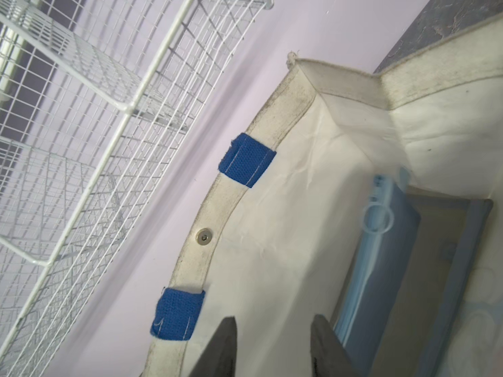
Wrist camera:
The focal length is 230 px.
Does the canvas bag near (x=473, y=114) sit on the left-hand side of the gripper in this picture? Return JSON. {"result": false}
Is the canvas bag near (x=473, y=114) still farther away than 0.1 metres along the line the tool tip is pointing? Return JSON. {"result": false}
